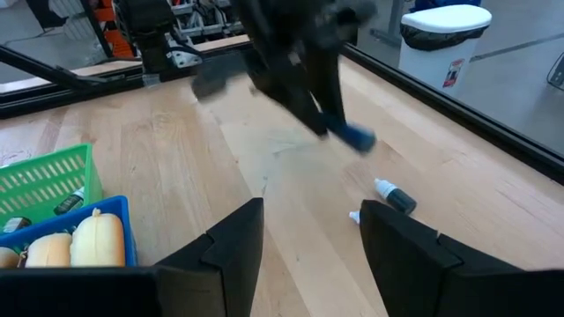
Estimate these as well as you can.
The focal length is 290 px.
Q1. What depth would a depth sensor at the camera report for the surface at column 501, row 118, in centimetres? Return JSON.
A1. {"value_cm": 179.9}

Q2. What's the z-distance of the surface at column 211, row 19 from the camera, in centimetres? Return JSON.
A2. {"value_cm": 200.4}

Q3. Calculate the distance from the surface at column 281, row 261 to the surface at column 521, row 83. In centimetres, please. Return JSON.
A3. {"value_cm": 264.7}

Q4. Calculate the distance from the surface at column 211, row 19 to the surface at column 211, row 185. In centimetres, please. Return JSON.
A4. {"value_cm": 200.2}

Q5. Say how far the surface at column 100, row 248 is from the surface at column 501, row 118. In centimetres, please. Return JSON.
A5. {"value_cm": 223.3}

